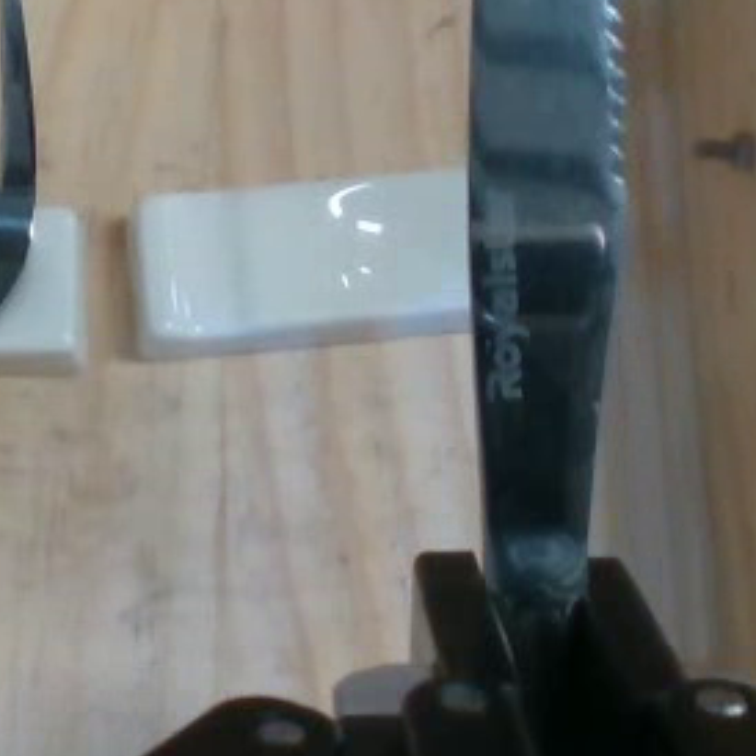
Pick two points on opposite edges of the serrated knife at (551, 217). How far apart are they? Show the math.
Physical span ≈ 1.4 cm
Endpoints: (470, 217), (622, 217)
Span in the image = 622 − 470 = 152 px
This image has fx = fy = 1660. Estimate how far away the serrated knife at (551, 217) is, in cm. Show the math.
Distance from the camera = focal length × physical span ÷ span in the image = 1660 × 1.4 ÷ 152 = 15.3 cm
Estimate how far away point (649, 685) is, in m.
0.147
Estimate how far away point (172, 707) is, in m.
0.335
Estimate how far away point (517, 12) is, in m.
0.156
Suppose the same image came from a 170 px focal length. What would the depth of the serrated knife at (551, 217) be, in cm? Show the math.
Distance from the camera = focal length × physical span ÷ span in the image = 170 × 1.4 ÷ 152 = 1.6 cm
